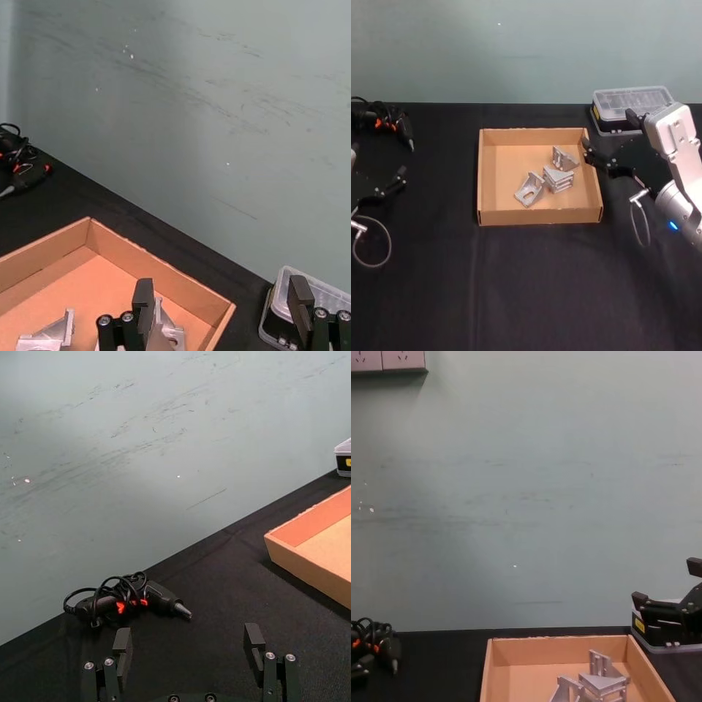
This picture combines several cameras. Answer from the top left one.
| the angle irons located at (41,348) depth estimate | 27.7 cm |
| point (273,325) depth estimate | 35.2 cm |
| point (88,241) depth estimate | 41.6 cm |
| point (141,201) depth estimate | 89.0 cm |
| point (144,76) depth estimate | 79.9 cm |
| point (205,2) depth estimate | 68.9 cm |
